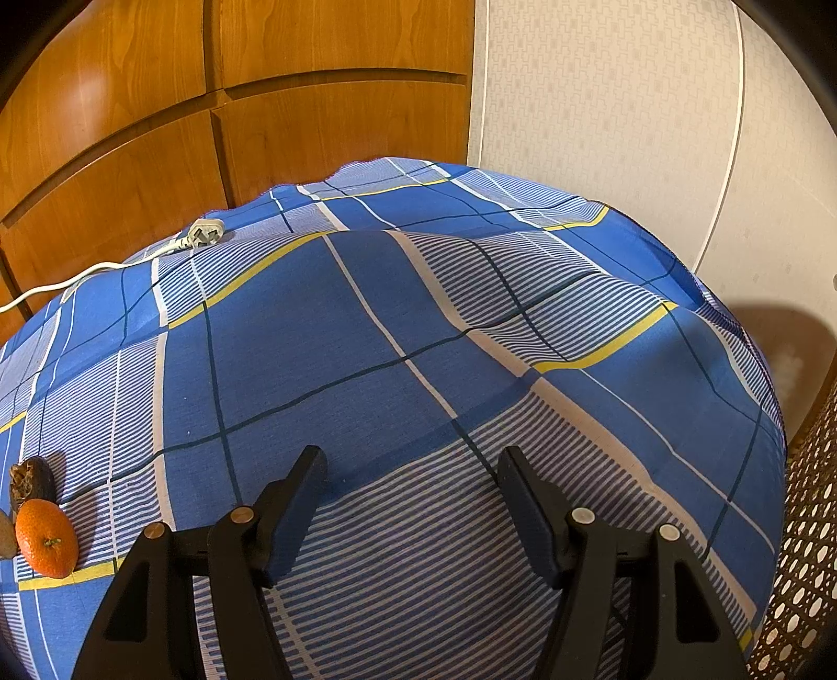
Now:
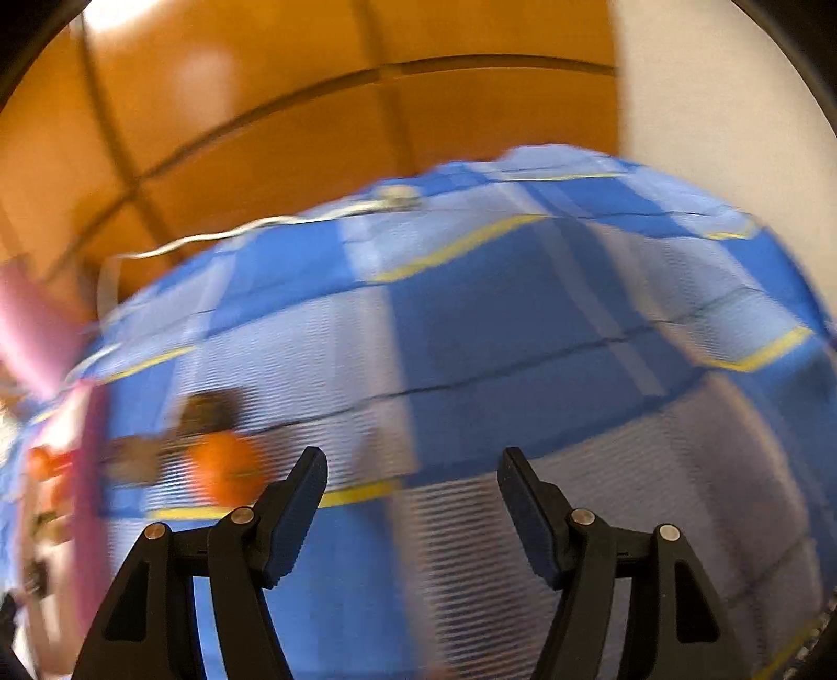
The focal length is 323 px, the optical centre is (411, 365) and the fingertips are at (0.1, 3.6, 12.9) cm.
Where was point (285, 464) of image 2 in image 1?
[89, 530]
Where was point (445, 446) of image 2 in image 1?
[220, 502]
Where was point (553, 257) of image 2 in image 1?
[340, 275]
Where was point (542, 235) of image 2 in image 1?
[327, 253]
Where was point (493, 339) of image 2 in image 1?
[270, 375]
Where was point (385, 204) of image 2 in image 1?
[192, 240]
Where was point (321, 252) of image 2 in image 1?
[134, 297]
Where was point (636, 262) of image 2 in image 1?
[445, 268]
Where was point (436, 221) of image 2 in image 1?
[232, 253]
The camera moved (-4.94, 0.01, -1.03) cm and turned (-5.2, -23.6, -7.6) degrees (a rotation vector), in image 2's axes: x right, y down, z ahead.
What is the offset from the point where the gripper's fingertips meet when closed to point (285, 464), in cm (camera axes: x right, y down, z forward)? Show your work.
Match in image 1: (89, 530)
Lens distortion: too large to triangulate
Estimated depth ≈ 15.2 cm
Right of the camera ≈ -6.5 cm
Down from the camera ≈ 5.1 cm
From the fingertips = (right, down, depth) - fingertips = (-6.5, 5.1, 15.2) - (0.1, 3.6, 12.9) = (-6.6, 1.5, 2.3) cm
Would the fingertips close on that exact spot? no
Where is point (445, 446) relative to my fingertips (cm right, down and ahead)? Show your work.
Match in image 1: (220, 502)
Lens distortion: too large to triangulate
Estimated depth ≈ 14.2 cm
Right of the camera ≈ 1.6 cm
Down from the camera ≈ 3.7 cm
From the fingertips = (right, down, depth) - fingertips = (1.6, 3.7, 14.2) - (0.1, 3.6, 12.9) = (1.5, 0.1, 1.3) cm
Would the fingertips close on that exact spot? maybe
